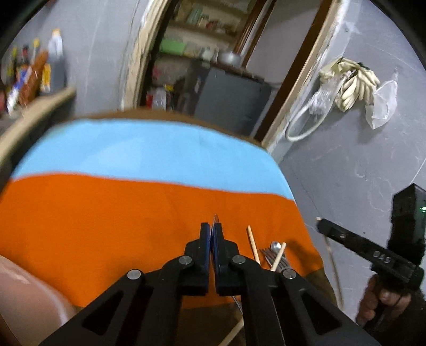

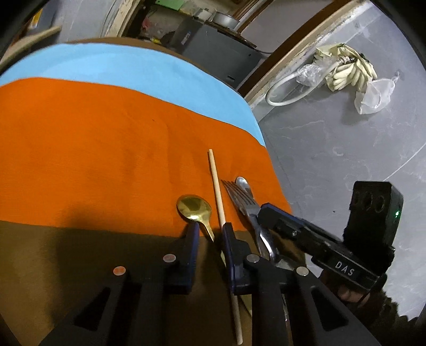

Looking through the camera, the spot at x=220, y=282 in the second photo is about 0.102 m away.
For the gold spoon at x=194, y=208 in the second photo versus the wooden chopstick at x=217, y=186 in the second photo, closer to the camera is the gold spoon.
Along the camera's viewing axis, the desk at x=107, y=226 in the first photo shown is 0.138 m out.
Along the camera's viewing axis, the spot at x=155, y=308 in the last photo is 0.045 m out.
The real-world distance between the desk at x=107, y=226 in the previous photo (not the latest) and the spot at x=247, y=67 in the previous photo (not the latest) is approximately 1.760 m.
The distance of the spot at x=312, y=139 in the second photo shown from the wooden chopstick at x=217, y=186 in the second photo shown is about 0.645 m.
